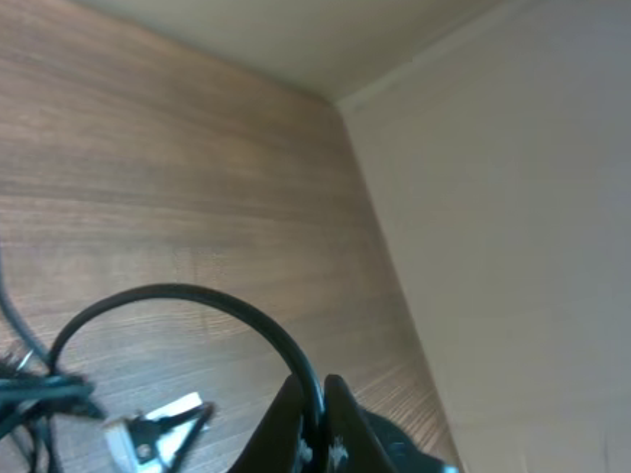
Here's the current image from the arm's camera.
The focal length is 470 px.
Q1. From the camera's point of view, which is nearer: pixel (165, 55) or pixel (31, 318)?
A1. Pixel (31, 318), by the look of it.

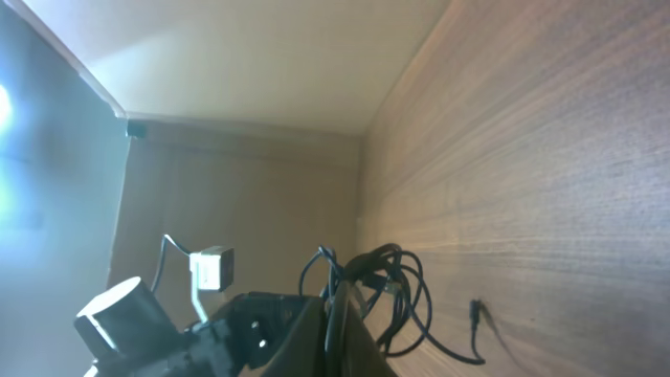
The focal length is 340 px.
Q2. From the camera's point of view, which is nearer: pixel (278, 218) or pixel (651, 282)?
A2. Pixel (651, 282), by the look of it.

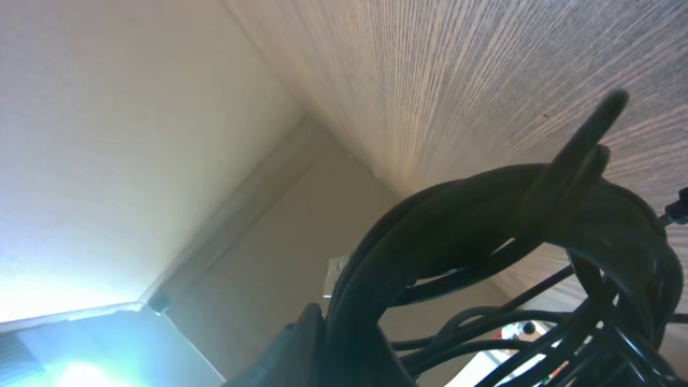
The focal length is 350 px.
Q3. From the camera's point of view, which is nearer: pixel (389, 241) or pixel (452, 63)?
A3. Pixel (389, 241), by the look of it.

